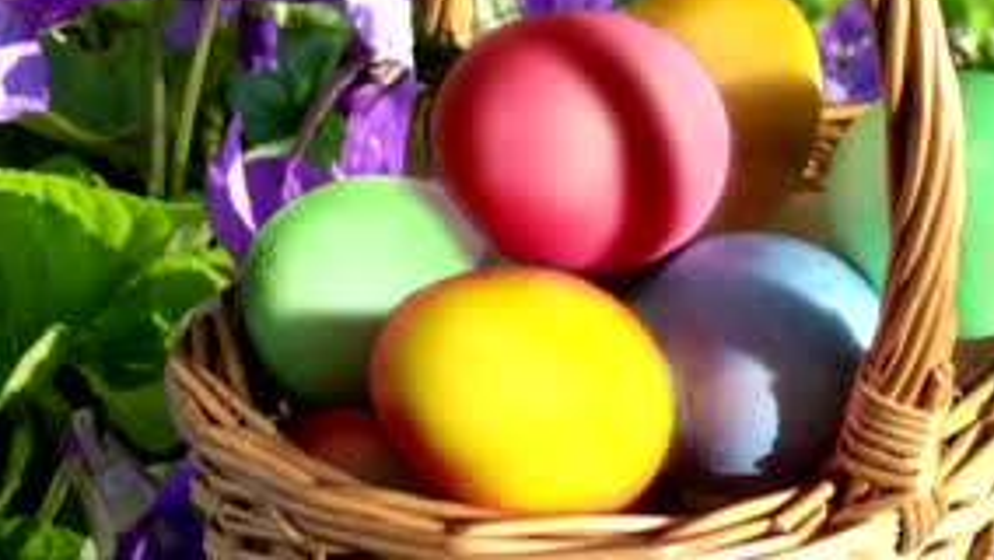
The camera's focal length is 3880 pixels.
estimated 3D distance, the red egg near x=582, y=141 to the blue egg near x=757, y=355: 3 centimeters
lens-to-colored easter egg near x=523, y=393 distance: 43 centimeters
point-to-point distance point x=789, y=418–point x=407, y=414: 4 centimeters
